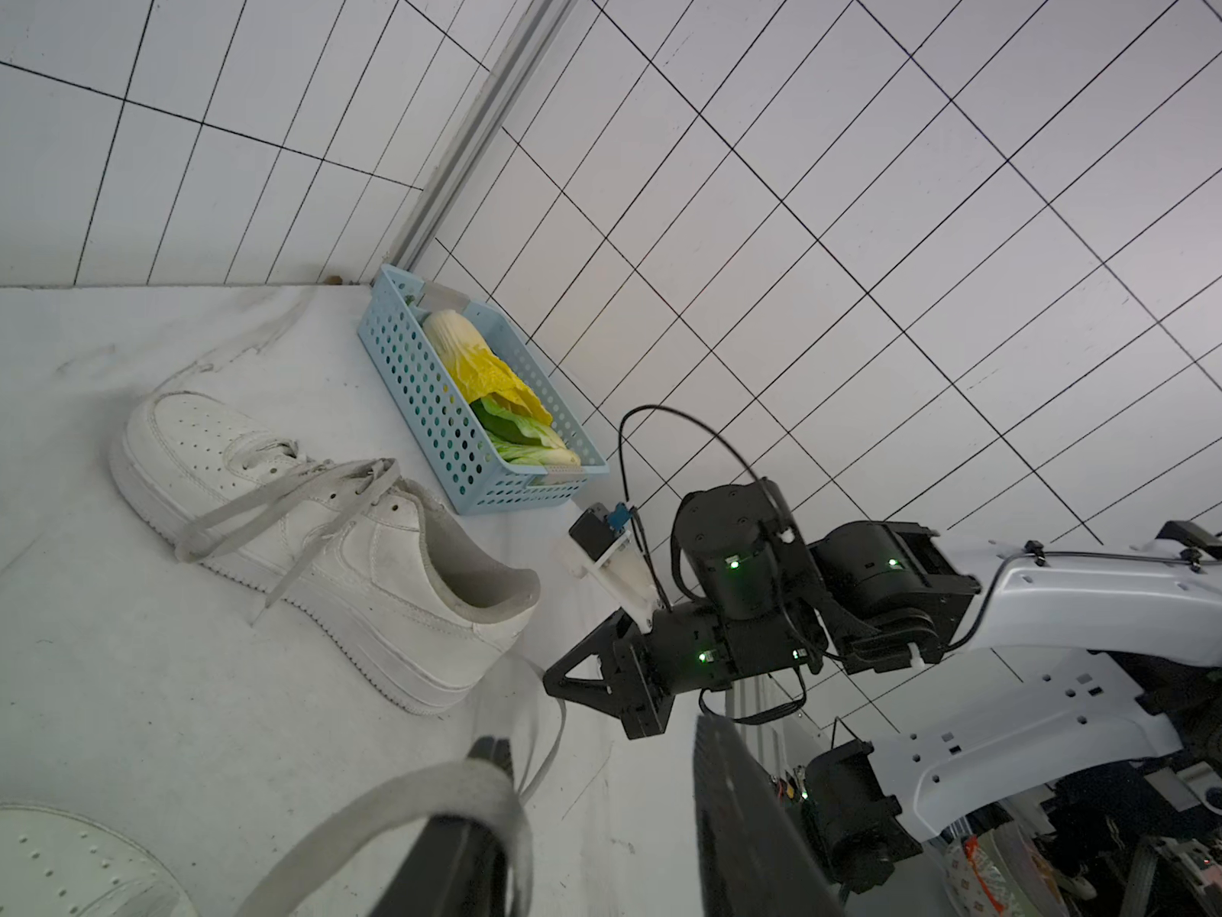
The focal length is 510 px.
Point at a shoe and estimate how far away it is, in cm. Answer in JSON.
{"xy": [342, 539], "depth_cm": 30.5}
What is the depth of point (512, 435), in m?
0.533
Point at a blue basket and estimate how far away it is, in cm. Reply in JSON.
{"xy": [489, 485], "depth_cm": 48.6}
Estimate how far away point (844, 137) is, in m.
0.541
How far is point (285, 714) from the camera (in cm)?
30.0
